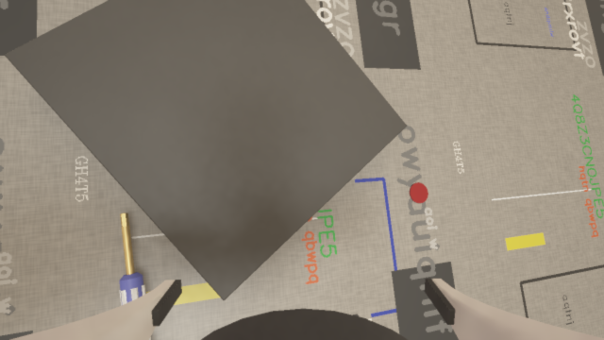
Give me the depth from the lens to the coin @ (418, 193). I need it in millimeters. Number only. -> 327
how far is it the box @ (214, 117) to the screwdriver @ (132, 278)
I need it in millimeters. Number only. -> 133
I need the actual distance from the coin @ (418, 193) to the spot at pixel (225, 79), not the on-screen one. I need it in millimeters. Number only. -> 216
